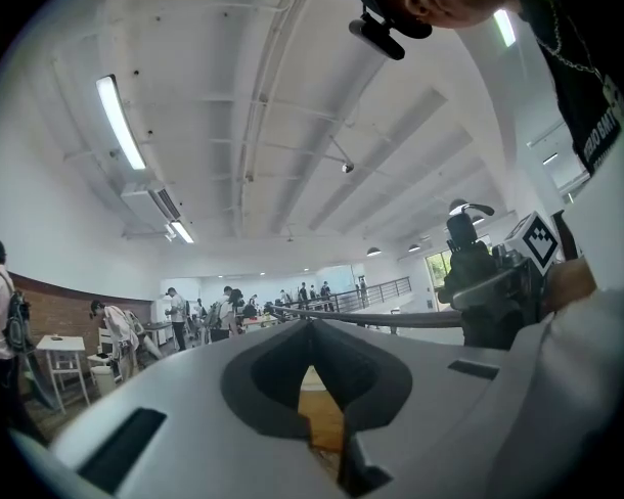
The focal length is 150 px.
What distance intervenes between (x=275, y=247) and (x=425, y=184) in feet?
15.276

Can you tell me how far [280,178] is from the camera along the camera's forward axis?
2.703m

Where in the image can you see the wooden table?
(321, 419)

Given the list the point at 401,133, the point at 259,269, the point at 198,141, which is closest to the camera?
the point at 198,141

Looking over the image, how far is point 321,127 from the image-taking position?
1863 mm

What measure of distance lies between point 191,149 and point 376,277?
6145 mm

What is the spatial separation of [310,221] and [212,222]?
112.25 inches

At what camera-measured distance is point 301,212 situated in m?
4.129

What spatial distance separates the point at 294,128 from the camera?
179.3 cm

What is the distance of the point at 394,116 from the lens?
177.8 centimetres

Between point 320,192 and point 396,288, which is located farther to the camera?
point 396,288

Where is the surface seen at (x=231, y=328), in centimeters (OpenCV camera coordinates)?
(-112.5, 112.9, 189.7)

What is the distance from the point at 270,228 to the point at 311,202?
1.631 metres

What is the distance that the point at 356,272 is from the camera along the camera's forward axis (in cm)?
544.2

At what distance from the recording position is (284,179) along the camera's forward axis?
276.0 cm

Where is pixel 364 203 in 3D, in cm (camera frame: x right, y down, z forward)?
(152.6, -131.2, 424.8)

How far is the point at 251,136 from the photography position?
5.337 feet

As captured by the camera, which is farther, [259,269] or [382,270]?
[382,270]
